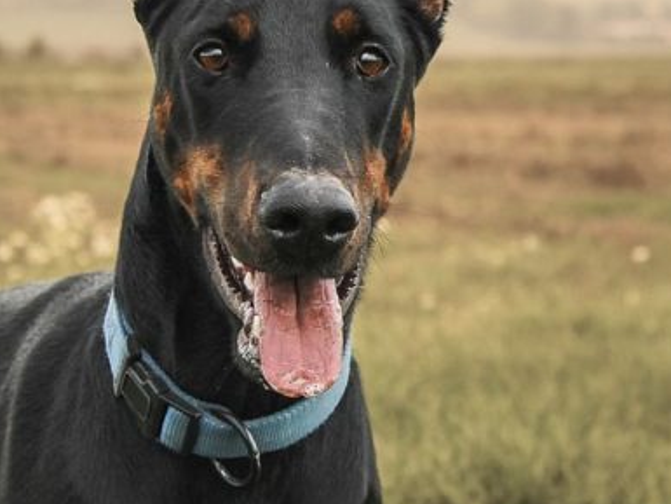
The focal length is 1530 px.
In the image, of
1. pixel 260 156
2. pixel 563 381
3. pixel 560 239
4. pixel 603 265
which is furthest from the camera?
pixel 560 239

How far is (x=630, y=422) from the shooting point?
22.1 ft

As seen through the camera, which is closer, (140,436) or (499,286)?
(140,436)

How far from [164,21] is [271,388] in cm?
91

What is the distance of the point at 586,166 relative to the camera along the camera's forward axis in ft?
70.5

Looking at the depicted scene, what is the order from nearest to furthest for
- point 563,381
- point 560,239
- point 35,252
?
point 563,381 → point 35,252 → point 560,239

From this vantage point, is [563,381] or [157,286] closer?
[157,286]

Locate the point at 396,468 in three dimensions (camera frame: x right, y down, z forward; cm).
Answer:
(24, 86, 607)

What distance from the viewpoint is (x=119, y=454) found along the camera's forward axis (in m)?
2.94

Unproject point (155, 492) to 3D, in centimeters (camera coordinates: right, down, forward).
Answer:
(-34, 45, 291)

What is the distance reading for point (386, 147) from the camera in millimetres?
3091

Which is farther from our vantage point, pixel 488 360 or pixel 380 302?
pixel 380 302

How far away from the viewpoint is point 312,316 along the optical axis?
2758mm

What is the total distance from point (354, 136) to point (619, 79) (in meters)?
48.4

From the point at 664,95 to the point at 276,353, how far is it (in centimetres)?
3799

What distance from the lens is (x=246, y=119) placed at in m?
2.80

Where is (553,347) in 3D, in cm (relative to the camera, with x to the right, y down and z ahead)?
(116, 51, 812)

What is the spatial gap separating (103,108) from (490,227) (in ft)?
72.6

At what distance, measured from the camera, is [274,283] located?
108 inches

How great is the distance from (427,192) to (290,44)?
52.8 feet

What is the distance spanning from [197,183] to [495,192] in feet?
54.2

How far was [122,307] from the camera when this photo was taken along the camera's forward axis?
2989 millimetres

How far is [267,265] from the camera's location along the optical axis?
2.62m
